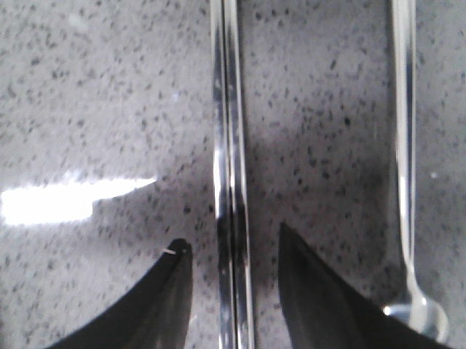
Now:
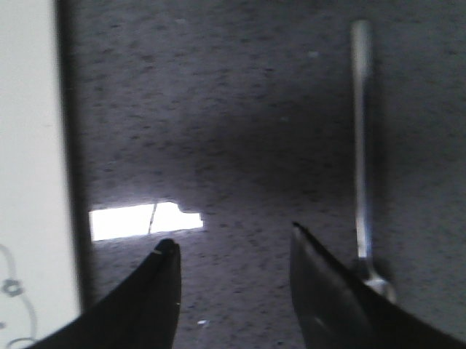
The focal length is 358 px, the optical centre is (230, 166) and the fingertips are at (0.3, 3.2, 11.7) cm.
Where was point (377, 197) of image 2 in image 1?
[422, 174]
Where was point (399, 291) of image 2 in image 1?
[452, 317]
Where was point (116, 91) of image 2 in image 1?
out of view
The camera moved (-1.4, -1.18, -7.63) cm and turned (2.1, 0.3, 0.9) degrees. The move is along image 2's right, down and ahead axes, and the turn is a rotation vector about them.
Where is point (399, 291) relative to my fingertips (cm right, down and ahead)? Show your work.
Match in image 1: (452, 317)
Lens distortion: small
With the camera's turn undone = (452, 317) rotated by (-2.1, -0.3, -0.9) degrees = (455, 329)
Parallax in x = 455 - 399 = 56 px
Pixels from centre = 455 - 230 = 225 px
Depth = (focal length * move right - pixels from centre * move ahead) / parallax = (358 * (-1.4) - 225 * (-7.63)) / 56 = (-501.2 - (-1716.75)) / 56 = 1215.55 / 56 = 21.7 cm
Right of the camera = (x - centre x) * depth / focal length = (399 - 230) * 21.7 / 358 = 10.2 cm
Down from the camera = (y - centre y) * depth / focal length = (291 - 166) * 21.7 / 358 = 7.6 cm
From the fingertips = (right, down, depth) - fingertips = (10.2, 7.6, 21.7) - (0.3, 3.2, 11.7) = (9.9, 4.4, 10.0) cm
Would the fingertips close on that exact spot? no
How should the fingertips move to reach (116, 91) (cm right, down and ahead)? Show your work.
Match in image 1: out of view, so can't triangulate
Estimated depth ≈ 19.6 cm
Right of the camera = (x - centre x) * depth / focal length = (116 - 230) * 19.6 / 358 = -6.2 cm
Down from the camera = (y - centre y) * depth / focal length = (91 - 166) * 19.6 / 358 = -4.1 cm
From the fingertips = (right, down, depth) - fingertips = (-6.2, -4.1, 19.6) - (0.3, 3.2, 11.7) = (-6.5, -7.3, 7.9) cm
Would the fingertips close on that exact spot? no
